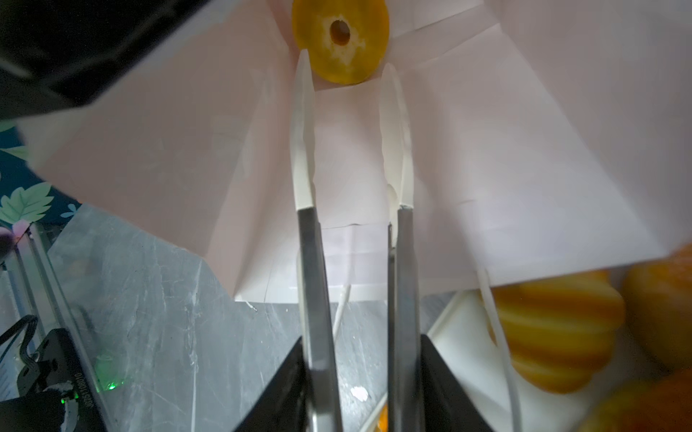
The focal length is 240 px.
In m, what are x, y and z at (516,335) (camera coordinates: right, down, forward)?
(0.083, 0.064, 0.131)

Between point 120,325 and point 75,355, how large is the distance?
71 mm

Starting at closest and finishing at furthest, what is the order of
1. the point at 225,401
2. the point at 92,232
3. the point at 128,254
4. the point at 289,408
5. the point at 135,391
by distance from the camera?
the point at 289,408, the point at 225,401, the point at 135,391, the point at 128,254, the point at 92,232

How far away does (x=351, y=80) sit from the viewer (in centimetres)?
19.8

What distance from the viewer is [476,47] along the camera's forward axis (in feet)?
0.572

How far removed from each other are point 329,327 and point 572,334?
0.120m

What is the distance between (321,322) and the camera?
0.077 meters

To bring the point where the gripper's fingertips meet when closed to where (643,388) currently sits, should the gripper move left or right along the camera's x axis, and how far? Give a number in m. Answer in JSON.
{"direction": "right", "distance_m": 0.157}

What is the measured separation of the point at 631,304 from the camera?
13.5 cm

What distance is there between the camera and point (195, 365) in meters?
0.236

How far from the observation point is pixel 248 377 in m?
0.216

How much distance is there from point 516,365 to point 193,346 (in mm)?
283

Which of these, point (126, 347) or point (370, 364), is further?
point (126, 347)

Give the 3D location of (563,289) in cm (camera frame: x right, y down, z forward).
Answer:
(9.9, 3.7, 11.9)

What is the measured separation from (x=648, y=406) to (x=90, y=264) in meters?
0.563

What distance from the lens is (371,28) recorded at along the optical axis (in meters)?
0.175

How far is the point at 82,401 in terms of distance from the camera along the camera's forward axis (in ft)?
0.847

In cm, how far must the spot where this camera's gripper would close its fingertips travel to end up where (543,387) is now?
11.5

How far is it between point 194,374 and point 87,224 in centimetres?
30.4

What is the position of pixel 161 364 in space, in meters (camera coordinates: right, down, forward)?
(-0.207, 0.150, 0.249)

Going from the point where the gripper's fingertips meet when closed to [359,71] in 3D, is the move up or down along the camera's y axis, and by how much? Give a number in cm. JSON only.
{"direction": "up", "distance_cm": 15.3}

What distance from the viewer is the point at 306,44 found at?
0.595 feet

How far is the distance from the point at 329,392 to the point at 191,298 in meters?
0.261

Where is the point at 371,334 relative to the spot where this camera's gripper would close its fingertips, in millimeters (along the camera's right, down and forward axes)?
(9, 43, 99)

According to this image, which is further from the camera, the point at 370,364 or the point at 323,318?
the point at 370,364

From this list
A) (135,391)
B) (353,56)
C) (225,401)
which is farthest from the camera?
(135,391)

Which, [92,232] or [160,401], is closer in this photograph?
[160,401]
